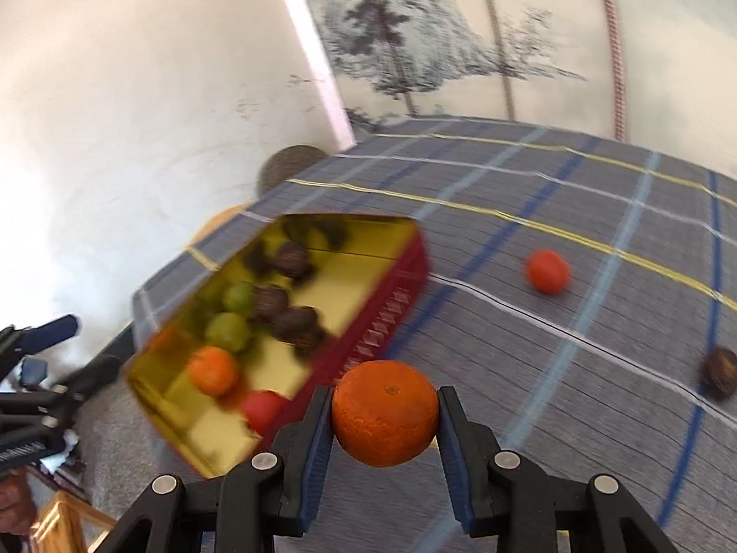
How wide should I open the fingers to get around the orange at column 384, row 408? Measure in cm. 3.4 centimeters
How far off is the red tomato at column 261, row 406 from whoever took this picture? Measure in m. 0.202 meters
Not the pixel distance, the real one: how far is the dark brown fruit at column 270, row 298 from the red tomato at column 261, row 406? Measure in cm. 11.1 centimeters
